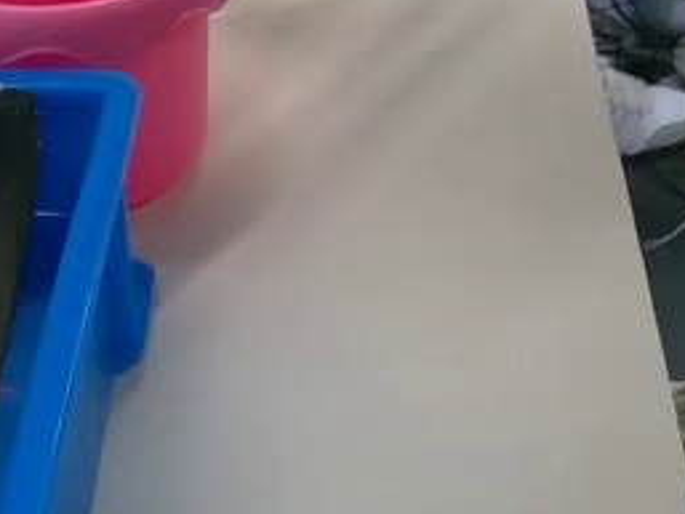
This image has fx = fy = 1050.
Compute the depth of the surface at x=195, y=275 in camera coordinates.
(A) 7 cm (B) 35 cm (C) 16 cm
B
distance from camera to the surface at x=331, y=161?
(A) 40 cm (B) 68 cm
A
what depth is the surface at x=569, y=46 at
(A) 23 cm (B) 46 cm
B
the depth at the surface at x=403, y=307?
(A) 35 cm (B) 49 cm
A
